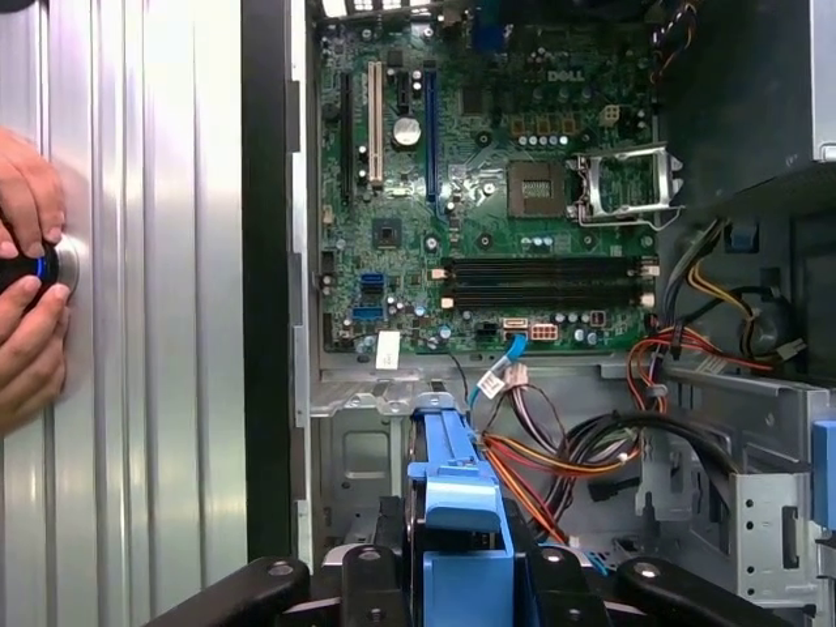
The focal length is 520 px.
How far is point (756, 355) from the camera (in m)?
0.376
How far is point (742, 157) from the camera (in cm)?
28.7
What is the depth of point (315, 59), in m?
0.372
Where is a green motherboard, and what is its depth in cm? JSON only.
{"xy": [451, 140], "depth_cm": 37.8}
